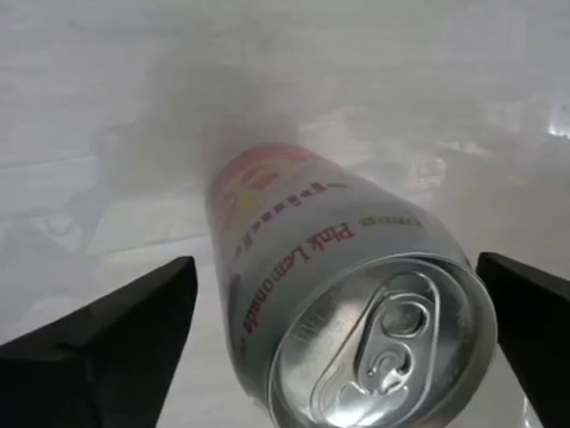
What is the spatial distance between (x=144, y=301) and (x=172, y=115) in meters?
0.111

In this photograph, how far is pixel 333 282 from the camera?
0.079 meters

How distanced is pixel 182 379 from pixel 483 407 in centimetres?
22.2

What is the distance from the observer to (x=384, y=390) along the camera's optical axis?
0.094 meters

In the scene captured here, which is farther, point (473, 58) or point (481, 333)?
point (473, 58)

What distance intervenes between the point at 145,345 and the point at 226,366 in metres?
0.144

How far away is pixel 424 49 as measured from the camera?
18.9cm

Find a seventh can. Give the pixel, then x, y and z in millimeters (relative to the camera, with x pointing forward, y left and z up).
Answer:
(331, 315), at (84, -10, -22)

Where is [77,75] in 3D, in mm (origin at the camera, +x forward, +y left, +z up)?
(157, 84, 56)

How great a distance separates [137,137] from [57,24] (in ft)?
0.165

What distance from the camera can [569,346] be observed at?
7.2cm

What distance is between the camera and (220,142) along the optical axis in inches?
7.03

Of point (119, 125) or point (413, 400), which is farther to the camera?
point (119, 125)

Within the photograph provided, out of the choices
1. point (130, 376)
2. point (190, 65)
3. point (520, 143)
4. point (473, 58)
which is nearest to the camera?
point (130, 376)

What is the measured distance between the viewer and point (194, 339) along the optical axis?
20.4cm

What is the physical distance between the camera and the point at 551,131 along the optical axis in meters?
0.223

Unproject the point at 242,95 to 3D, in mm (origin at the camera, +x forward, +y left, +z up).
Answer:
(175, 19, 53)

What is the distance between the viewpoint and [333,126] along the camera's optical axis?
19.0cm
